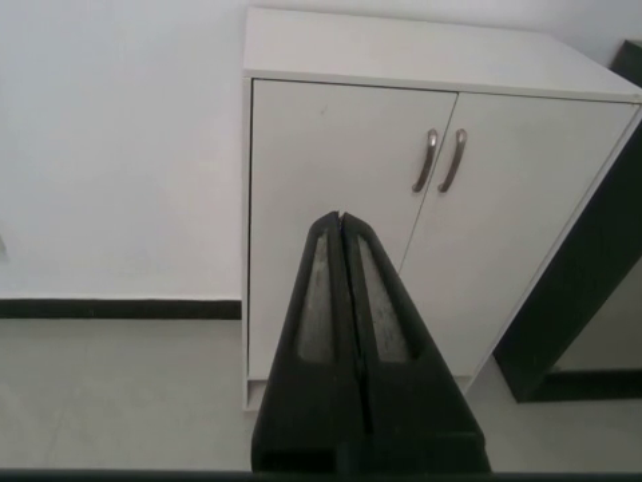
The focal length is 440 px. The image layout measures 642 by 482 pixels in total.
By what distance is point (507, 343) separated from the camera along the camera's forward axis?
109.7 centimetres

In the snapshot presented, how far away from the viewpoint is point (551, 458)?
990 mm

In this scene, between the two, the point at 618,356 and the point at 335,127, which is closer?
the point at 335,127

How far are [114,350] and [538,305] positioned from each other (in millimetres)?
986

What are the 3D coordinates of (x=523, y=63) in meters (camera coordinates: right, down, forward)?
(0.271, -0.239, 0.601)

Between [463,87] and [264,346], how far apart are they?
527mm

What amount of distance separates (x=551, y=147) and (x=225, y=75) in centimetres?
51.4

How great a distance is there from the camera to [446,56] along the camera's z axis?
580 millimetres

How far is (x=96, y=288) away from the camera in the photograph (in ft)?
3.368

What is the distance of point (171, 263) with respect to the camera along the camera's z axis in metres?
0.998

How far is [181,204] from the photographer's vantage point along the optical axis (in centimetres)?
89.5

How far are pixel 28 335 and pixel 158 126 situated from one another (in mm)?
647

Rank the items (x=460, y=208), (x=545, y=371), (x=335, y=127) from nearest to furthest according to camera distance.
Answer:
(x=335, y=127)
(x=460, y=208)
(x=545, y=371)

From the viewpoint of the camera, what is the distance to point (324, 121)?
511 millimetres

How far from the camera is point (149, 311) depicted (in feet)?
3.533

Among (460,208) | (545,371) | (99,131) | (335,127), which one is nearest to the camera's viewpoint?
(335,127)

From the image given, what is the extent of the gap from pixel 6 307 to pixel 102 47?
2.321 feet

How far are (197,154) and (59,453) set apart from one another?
2.154ft

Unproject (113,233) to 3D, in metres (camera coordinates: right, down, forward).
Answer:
(-0.449, -0.016, 0.925)

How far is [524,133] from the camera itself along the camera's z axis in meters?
0.566

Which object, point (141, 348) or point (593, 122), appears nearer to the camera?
point (593, 122)

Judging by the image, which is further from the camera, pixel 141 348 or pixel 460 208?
pixel 141 348

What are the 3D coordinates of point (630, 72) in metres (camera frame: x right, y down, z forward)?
(0.530, -0.288, 0.772)
